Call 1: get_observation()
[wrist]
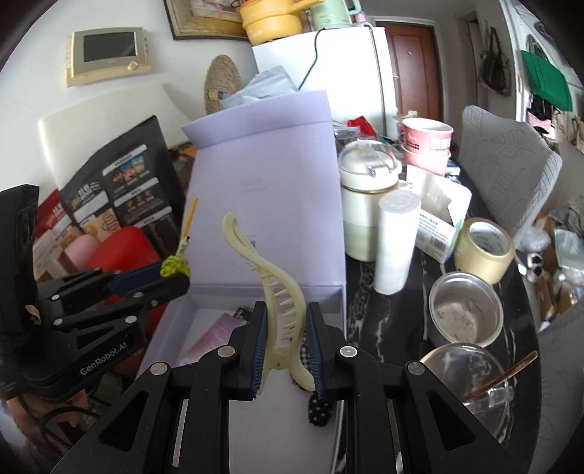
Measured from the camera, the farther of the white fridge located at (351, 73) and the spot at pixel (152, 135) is the white fridge located at (351, 73).
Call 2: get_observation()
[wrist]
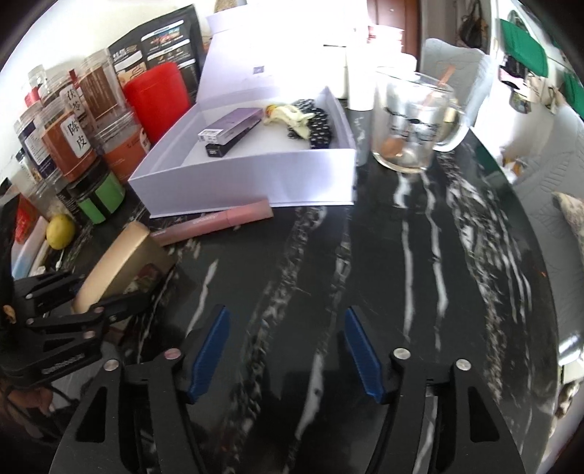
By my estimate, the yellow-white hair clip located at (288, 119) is 26 centimeters from the camera.
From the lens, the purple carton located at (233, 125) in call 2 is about 25 centimeters away.
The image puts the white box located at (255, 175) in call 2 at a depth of 18 centimeters.
